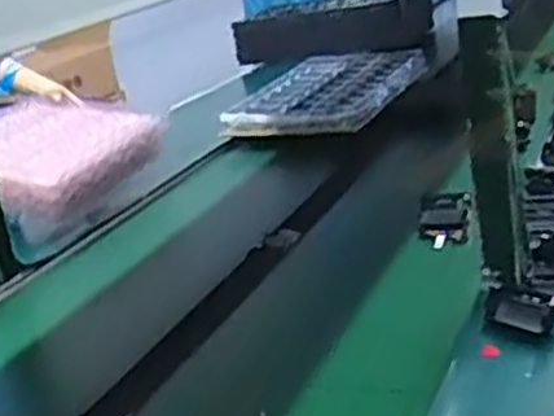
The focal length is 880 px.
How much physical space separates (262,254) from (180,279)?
23.8cm

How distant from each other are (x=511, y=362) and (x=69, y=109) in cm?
102.8

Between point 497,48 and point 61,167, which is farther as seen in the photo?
point 61,167

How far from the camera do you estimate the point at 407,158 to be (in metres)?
1.24

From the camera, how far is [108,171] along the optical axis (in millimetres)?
1555

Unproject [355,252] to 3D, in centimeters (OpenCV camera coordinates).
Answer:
(11.7, 6.6, 130.5)

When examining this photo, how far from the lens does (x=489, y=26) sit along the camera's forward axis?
815mm

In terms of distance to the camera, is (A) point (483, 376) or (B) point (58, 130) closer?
(A) point (483, 376)

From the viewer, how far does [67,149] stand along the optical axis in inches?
59.53

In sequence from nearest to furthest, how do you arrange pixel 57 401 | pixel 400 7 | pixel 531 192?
pixel 531 192 → pixel 57 401 → pixel 400 7

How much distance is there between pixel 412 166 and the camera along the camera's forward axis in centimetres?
123.5

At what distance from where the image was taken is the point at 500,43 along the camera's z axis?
0.83 m

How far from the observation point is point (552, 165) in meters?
1.17

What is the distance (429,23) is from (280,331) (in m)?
1.27

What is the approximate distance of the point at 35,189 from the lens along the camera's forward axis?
4.367 feet

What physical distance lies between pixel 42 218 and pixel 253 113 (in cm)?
51.3

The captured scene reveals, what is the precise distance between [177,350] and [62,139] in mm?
711

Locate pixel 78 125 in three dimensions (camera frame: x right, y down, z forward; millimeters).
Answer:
(-337, -141, 1522)

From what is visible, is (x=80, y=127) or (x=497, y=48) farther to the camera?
(x=80, y=127)

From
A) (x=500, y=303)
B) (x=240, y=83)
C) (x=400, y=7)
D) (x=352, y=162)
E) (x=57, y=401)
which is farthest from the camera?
(x=240, y=83)

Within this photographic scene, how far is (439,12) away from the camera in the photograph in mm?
2357

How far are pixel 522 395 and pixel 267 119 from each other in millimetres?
1013

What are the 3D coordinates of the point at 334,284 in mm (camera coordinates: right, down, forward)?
(89, 118, 1347)
